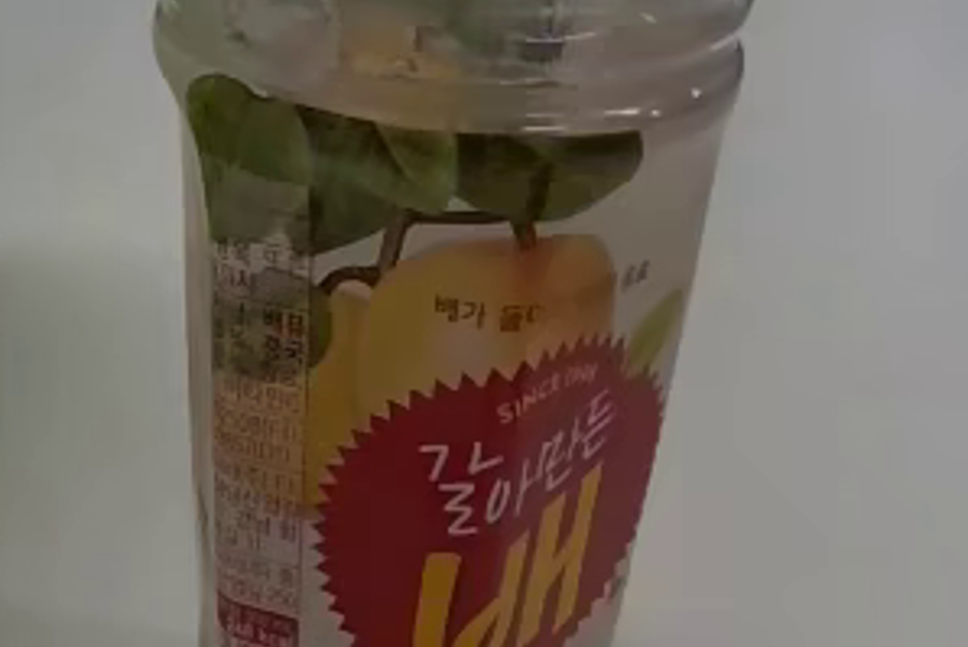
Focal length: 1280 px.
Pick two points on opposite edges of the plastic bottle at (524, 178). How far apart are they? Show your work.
Physical span ≈ 5.9 cm
Endpoints: (186, 178), (713, 178)
Span in the image = 713 - 186 = 527 px
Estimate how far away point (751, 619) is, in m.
0.269
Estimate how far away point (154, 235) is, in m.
0.399
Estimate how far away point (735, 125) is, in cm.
48.9
